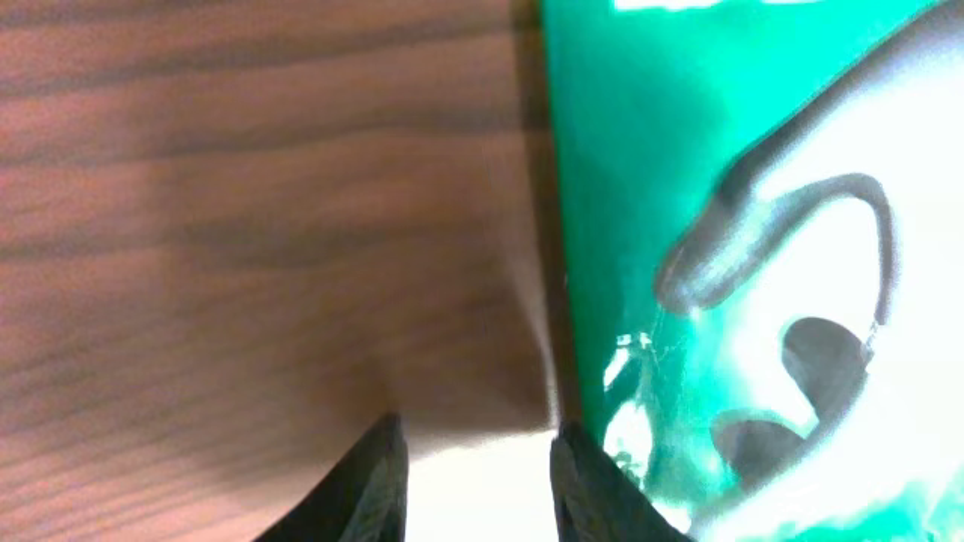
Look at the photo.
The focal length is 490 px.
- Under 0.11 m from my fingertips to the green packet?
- yes
